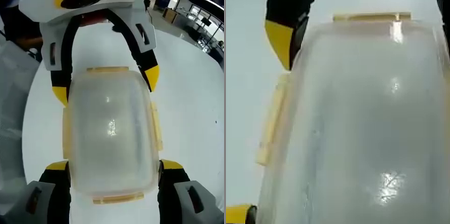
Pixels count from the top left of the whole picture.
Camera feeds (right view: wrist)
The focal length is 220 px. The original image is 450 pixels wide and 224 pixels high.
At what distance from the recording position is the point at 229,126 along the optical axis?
0.759 feet

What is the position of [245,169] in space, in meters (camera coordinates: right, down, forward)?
(-0.095, 0.058, 0.200)

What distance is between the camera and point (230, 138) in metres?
0.223

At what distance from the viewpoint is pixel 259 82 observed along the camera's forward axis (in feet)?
0.820

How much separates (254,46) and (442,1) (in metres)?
0.270

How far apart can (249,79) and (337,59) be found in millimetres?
141

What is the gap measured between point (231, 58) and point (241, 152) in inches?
6.26

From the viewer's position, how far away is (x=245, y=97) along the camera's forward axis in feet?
0.802

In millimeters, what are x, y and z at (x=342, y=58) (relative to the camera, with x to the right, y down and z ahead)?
(4, -44, 172)

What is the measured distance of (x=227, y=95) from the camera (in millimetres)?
256

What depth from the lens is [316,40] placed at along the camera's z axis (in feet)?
0.602

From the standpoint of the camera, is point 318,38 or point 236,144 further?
point 236,144

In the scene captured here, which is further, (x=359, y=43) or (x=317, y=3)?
(x=317, y=3)

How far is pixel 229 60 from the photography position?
29.1 cm

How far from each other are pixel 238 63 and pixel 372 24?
0.202 m

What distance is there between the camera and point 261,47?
0.282m

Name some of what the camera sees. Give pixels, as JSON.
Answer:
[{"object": "clear plastic container", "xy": [362, 145]}]
